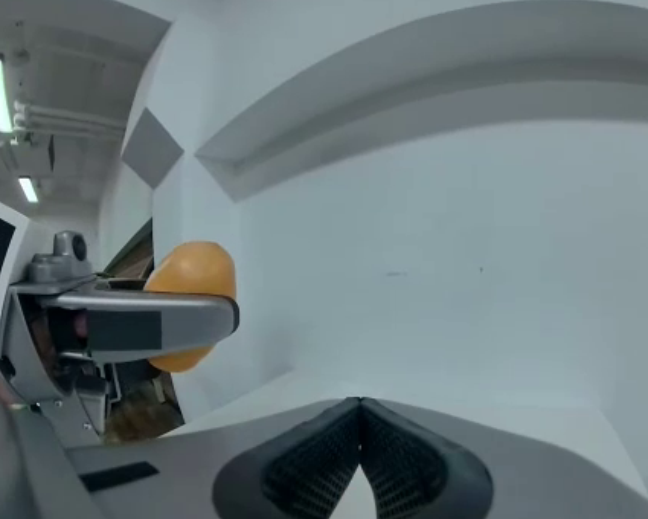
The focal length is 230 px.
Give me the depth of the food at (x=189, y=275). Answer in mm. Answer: The depth is 137 millimeters.
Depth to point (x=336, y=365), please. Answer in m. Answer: Its depth is about 0.555 meters.
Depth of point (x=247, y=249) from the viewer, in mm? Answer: Roughly 761 millimeters from the viewpoint.
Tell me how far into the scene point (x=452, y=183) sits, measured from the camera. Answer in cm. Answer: I'd estimate 38.3 centimeters.
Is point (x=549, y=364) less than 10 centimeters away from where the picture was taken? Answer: No.
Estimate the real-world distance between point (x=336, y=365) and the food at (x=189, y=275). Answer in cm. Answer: I get 50.6 centimeters.
